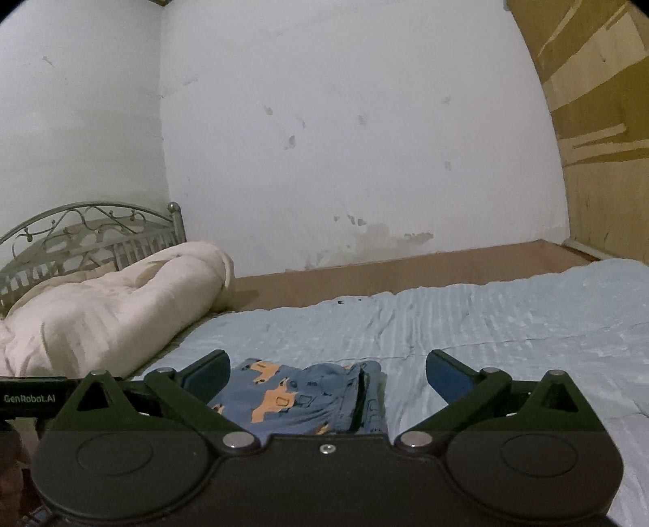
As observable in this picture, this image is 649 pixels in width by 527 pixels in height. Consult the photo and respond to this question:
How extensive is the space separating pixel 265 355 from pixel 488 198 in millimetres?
1301

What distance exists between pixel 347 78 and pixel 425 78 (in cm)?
41.4

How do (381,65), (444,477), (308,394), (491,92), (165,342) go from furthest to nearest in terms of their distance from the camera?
(381,65), (491,92), (165,342), (308,394), (444,477)

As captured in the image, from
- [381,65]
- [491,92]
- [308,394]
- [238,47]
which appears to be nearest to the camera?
[308,394]

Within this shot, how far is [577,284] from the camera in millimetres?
477

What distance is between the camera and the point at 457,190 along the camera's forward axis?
135.4 centimetres

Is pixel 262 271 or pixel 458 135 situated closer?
pixel 458 135

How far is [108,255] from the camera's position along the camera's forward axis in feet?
4.59

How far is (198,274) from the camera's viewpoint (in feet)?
3.03

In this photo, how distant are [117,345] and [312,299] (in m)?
0.69

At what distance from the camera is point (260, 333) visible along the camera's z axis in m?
0.68

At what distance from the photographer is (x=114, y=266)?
4.615 feet

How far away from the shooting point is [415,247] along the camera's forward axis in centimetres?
150.3

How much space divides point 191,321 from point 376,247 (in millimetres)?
1032

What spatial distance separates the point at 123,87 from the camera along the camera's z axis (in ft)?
4.64

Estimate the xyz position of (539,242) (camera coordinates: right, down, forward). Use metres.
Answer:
(0.990, -0.170, 1.168)

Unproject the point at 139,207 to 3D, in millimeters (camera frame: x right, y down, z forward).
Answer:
(-1207, -453, 1624)

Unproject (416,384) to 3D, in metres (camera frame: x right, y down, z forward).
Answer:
(0.112, 0.136, 0.361)

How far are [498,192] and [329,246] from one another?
3.107 feet

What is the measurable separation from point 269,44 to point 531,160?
1.64m

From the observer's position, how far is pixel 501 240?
52.77 inches

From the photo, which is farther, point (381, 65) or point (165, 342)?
point (381, 65)

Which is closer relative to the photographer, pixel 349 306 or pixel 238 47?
pixel 349 306
